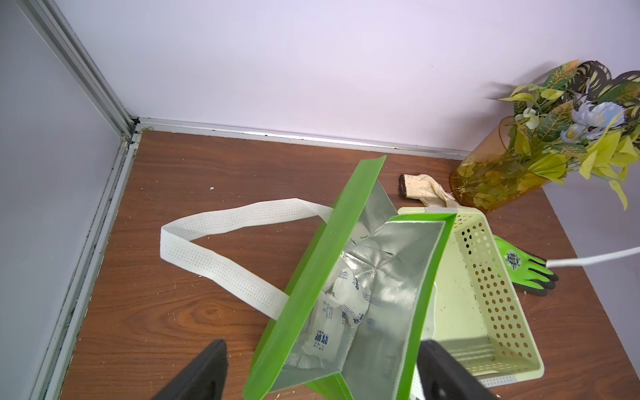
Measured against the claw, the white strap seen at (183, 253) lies left.
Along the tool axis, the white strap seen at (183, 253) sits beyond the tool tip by 11.0cm.
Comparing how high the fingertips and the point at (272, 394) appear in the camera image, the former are higher.
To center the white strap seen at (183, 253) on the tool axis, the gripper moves 12.8cm to the left and 3.7cm down.
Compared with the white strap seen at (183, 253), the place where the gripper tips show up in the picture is lower.
